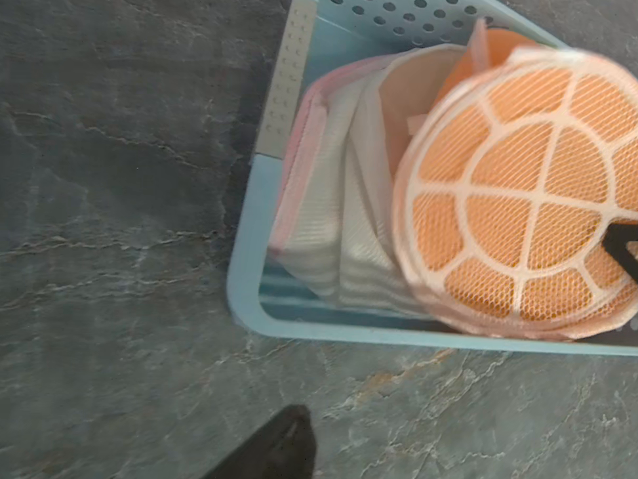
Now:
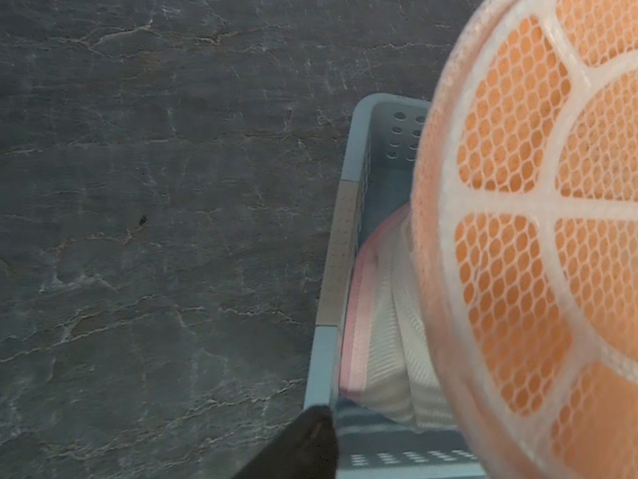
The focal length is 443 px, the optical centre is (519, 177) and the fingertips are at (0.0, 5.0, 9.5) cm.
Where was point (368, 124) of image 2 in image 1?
out of view
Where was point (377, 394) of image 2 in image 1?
[302, 260]
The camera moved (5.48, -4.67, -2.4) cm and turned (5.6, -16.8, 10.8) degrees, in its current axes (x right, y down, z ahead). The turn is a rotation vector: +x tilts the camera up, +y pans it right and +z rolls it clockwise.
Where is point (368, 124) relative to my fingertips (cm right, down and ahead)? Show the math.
Same point in image 1: out of view, so can't triangulate
Depth: about 29.0 cm
Right of the camera: about -9.9 cm
Down from the camera: about -3.2 cm
Offset = (right, down, depth) - fingertips = (-9.9, -3.2, 29.0) - (0.0, 5.0, 9.5) = (-9.9, -8.2, 19.5) cm
Between the fingers? no
